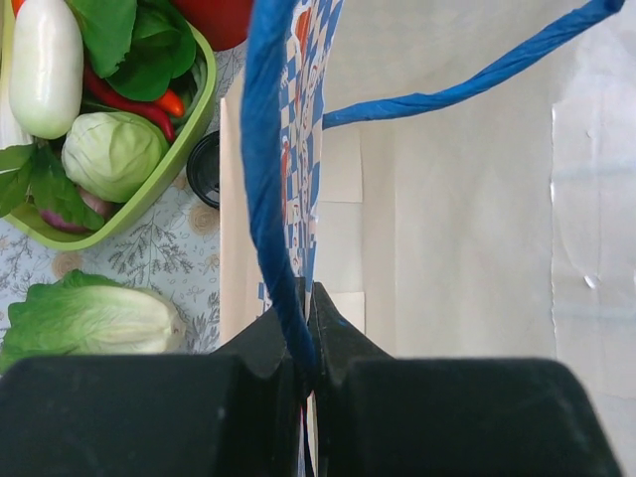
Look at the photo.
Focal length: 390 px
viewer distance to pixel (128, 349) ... 38.5 cm
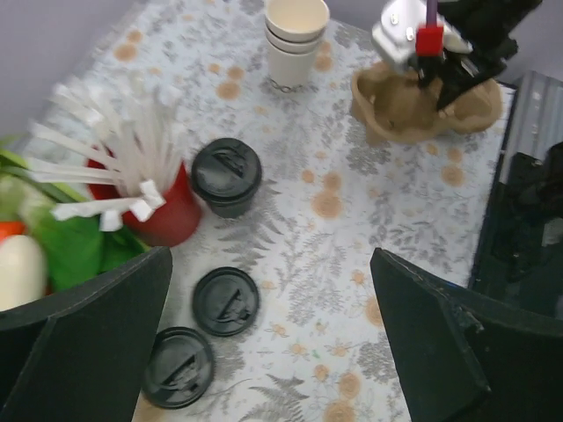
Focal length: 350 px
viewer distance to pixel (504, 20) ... 28.8 cm
